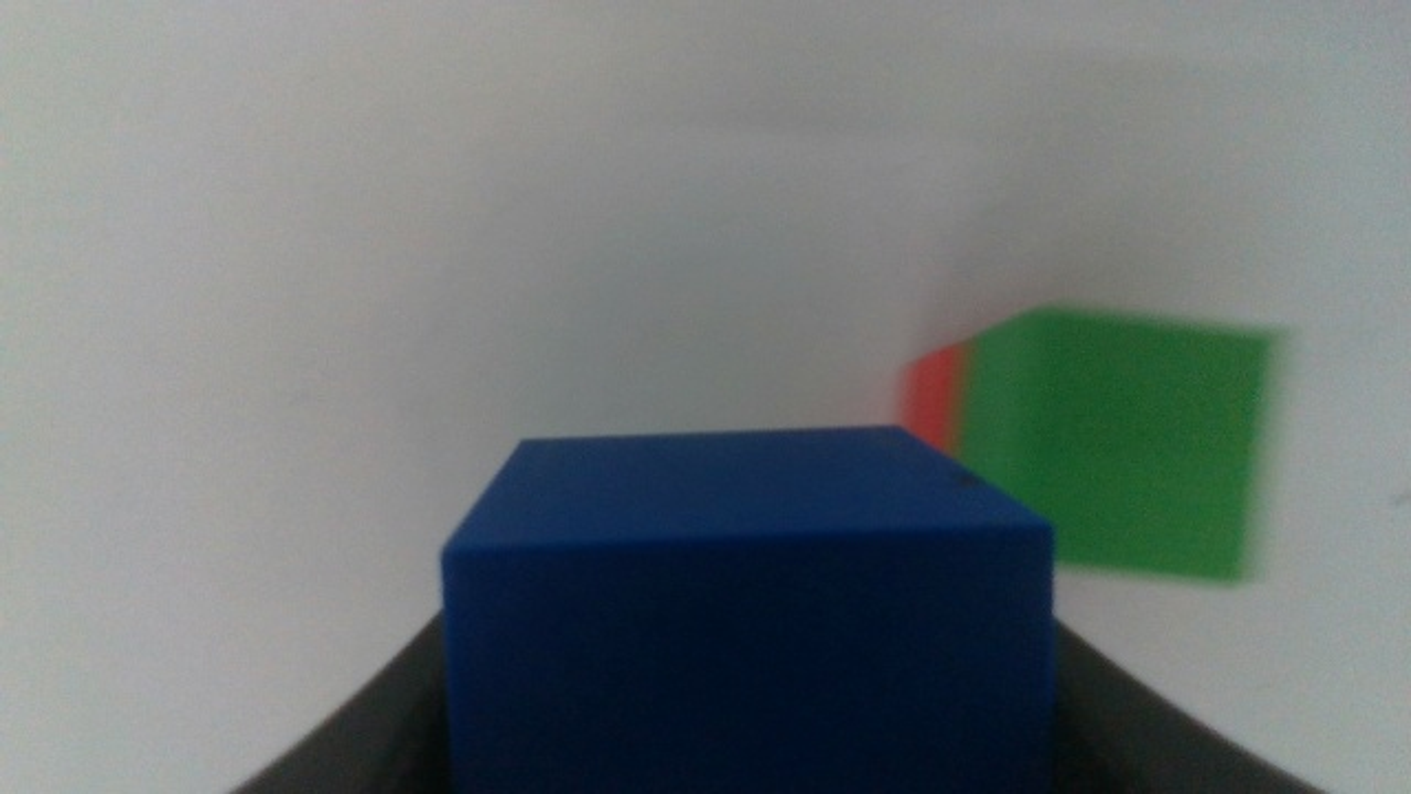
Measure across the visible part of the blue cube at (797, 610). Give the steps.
Physical size: about 5.5 cm
Endpoints: (446, 610), (1050, 610)
Apparent size = 1050 - 446 = 604 px
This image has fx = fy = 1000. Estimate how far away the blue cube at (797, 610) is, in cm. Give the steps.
Depth = focal length * physical size / apparent size = 1000 * 5.5 / 604 = 9.1 cm
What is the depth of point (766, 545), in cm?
8.8
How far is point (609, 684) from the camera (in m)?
0.09
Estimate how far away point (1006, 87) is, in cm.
29.7
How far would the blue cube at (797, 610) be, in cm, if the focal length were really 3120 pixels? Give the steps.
Depth = focal length * physical size / apparent size = 3120 * 5.5 / 604 = 28.4 cm
